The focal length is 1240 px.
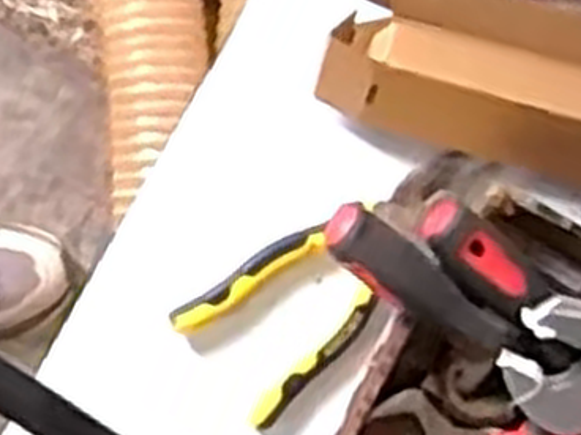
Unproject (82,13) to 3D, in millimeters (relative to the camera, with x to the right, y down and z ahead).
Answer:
(-228, -224, 1343)

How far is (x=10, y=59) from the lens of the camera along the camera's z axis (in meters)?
1.33

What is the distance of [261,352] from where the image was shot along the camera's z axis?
0.72 meters

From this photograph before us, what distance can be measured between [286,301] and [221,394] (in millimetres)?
64

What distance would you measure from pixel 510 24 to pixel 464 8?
0.03 meters

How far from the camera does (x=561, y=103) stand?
68.4 cm

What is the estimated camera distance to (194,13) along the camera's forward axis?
1.24 metres

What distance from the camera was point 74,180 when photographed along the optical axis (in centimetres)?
129.0

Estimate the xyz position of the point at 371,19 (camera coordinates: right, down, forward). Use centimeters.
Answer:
(4.8, -11.8, 73.5)

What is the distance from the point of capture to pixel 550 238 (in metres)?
0.69

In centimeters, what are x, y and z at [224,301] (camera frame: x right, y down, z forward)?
(-3.7, 4.7, 69.6)

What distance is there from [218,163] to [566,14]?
22.3 cm

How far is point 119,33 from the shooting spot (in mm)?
1241

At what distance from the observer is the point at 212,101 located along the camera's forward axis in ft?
2.46

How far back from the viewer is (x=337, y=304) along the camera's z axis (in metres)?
0.72
